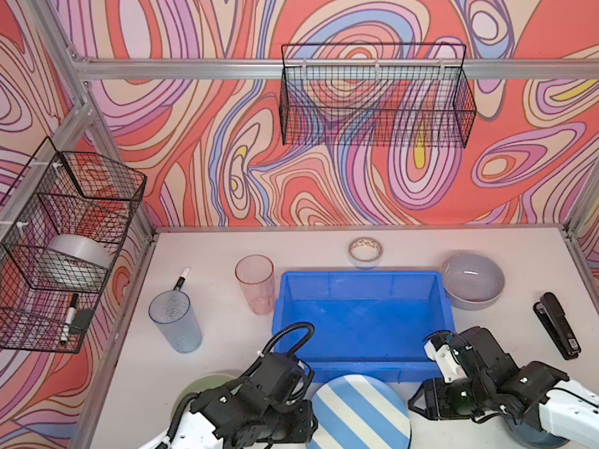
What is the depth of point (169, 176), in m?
1.141
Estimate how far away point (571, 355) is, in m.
0.977
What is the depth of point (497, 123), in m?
1.058
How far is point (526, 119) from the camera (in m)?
1.056
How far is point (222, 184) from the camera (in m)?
1.172
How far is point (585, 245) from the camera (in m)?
1.247
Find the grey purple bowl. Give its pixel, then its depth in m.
(477, 280), 1.100 m
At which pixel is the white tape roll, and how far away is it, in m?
(77, 262), 0.711 m
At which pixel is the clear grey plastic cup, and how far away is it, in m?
(171, 312), 0.979 m
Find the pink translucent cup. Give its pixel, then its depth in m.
(255, 273), 0.970 m
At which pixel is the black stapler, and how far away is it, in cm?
(549, 310), 101.1 cm
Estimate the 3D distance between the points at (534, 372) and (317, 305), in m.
0.563
